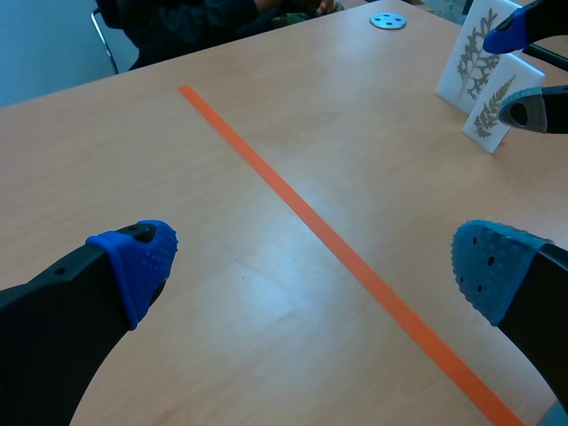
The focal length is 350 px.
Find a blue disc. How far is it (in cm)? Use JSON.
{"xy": [388, 19], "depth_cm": 69.1}
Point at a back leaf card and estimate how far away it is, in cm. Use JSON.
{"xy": [475, 53], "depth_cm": 47.5}
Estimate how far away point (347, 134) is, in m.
0.469
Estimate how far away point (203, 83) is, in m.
0.537
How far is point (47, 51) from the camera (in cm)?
93.8
